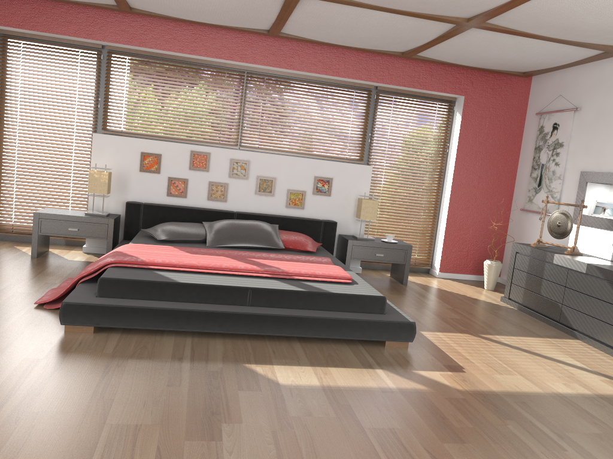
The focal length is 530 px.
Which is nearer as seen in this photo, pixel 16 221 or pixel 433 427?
pixel 433 427

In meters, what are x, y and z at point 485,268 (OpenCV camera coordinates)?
(1.96, 0.42, 5.81)

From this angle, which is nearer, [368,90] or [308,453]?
[308,453]

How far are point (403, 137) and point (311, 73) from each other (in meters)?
1.31

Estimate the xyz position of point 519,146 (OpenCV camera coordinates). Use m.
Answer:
(2.50, -0.98, 6.21)

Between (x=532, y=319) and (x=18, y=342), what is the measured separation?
4.02 metres

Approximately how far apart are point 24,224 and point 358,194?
352 centimetres

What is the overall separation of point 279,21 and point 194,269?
8.04 feet

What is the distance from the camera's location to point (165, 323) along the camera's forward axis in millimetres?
3161

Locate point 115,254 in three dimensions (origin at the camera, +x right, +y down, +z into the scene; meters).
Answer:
(-1.33, 0.18, 3.71)

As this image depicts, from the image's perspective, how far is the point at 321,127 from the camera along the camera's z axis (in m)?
5.98

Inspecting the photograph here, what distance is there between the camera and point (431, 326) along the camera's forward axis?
412cm

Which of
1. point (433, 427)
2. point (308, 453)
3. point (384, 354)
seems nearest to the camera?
point (308, 453)

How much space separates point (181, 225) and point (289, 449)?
3.12 metres

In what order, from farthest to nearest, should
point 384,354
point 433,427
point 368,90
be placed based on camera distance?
point 368,90 → point 384,354 → point 433,427

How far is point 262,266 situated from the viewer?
151 inches

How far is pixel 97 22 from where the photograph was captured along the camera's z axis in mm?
5194

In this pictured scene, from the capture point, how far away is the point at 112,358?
279 cm

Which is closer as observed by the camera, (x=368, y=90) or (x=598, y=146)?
(x=598, y=146)

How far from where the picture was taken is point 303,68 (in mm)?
5621

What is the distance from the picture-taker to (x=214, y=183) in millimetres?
5506

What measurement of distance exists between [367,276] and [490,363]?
2.49m

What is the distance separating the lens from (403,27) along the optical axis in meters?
4.40
